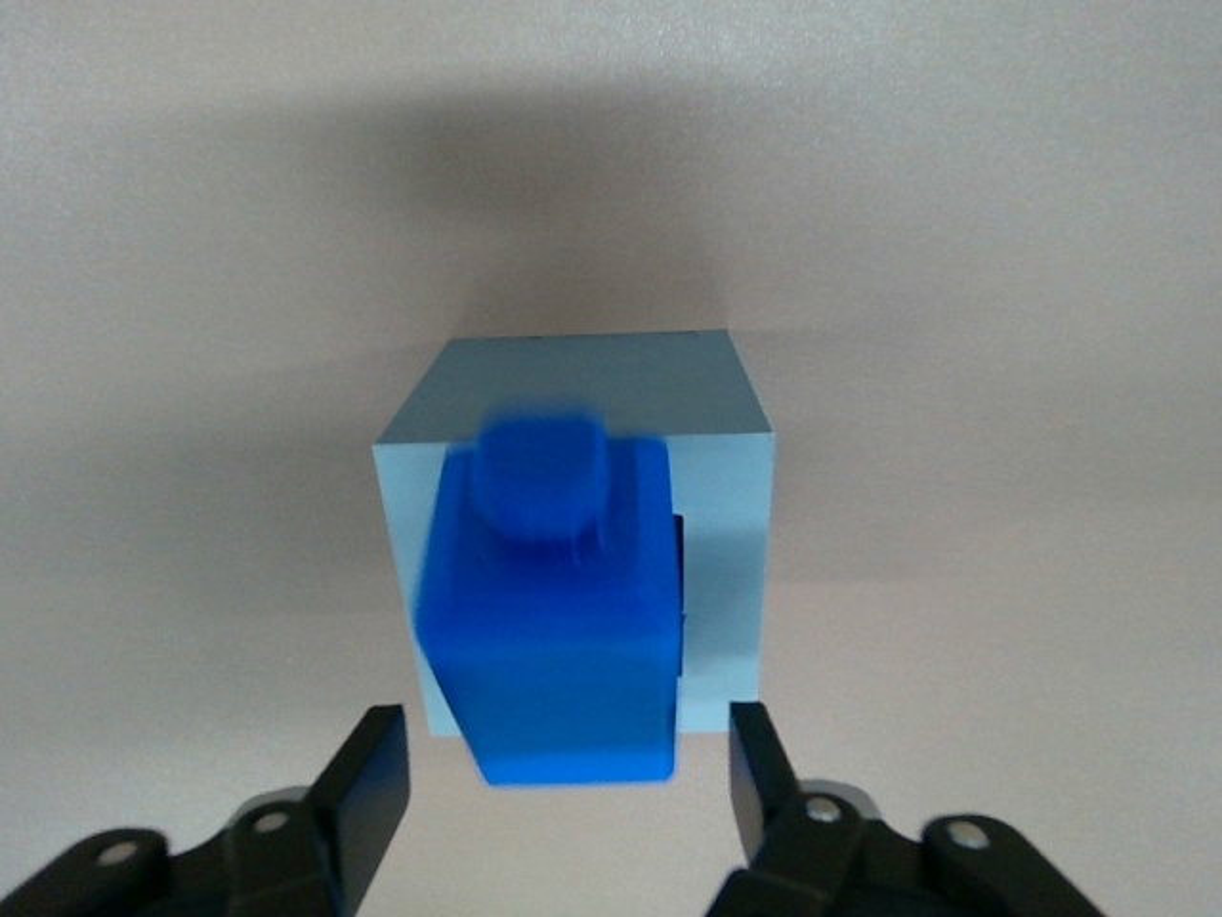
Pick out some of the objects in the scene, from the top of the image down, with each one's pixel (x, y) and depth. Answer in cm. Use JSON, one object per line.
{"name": "light blue box", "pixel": [692, 390], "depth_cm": 18.7}
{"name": "blue plastic bottle", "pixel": [548, 610], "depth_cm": 12.5}

